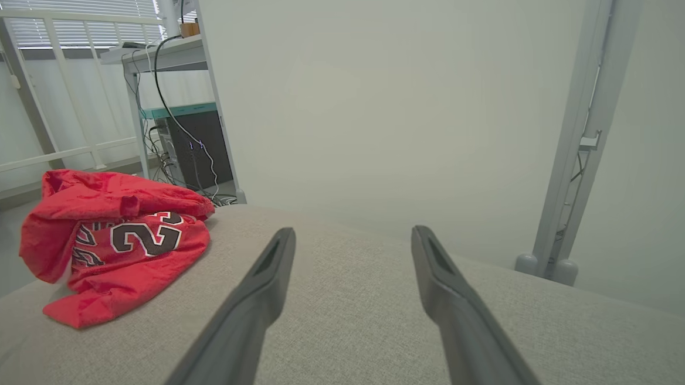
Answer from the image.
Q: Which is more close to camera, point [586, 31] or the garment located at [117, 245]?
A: The garment located at [117, 245]
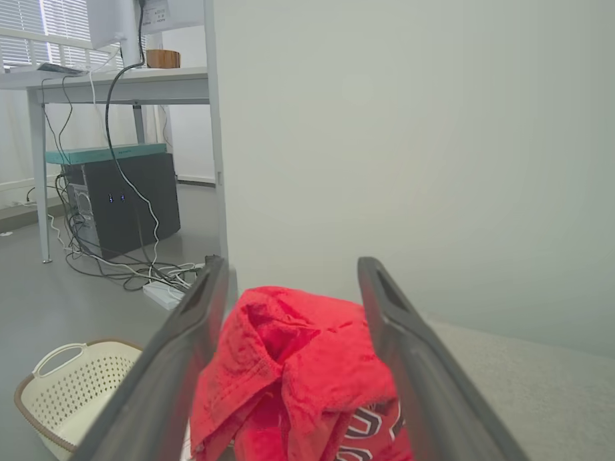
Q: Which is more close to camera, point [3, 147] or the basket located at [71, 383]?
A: The basket located at [71, 383]
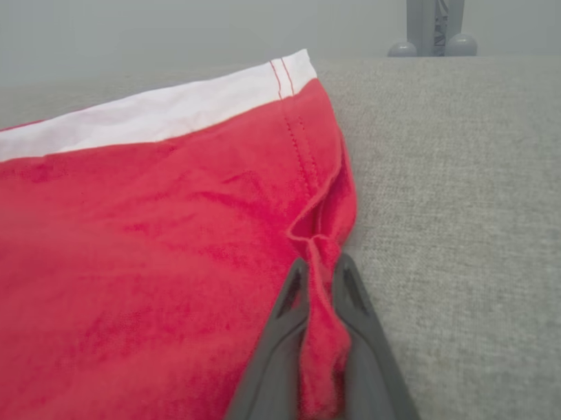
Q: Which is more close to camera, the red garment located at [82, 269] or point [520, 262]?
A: Point [520, 262]
